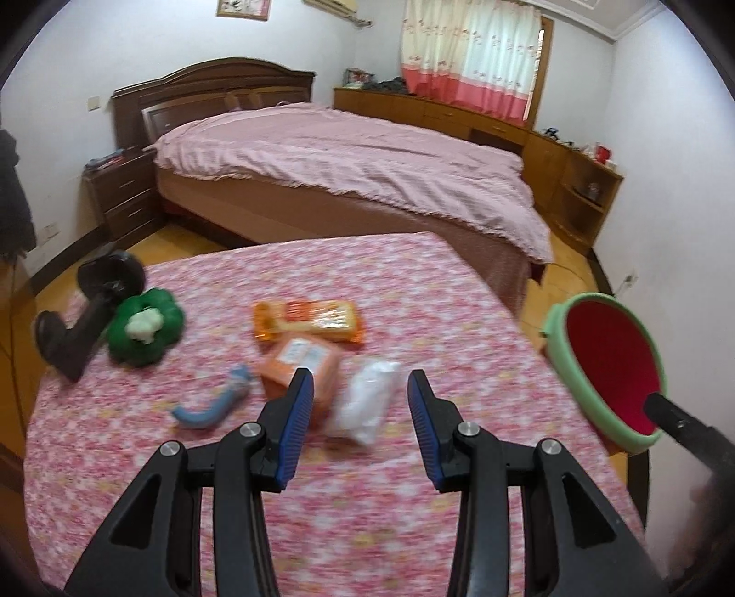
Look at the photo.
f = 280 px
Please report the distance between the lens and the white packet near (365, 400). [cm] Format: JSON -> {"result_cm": 18.4}
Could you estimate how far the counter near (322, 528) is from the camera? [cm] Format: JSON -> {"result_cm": 13.6}
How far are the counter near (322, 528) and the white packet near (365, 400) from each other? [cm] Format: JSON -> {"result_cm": 9.5}
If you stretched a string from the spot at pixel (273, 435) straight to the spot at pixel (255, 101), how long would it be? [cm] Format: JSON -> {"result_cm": 262.1}
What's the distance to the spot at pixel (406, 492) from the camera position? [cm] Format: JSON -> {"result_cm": 16.0}
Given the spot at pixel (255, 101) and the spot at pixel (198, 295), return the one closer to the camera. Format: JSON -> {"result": "spot at pixel (198, 295)"}
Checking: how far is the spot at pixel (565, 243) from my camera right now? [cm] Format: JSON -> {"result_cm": 198.2}
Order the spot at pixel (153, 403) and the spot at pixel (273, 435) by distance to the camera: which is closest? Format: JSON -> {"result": "spot at pixel (273, 435)"}
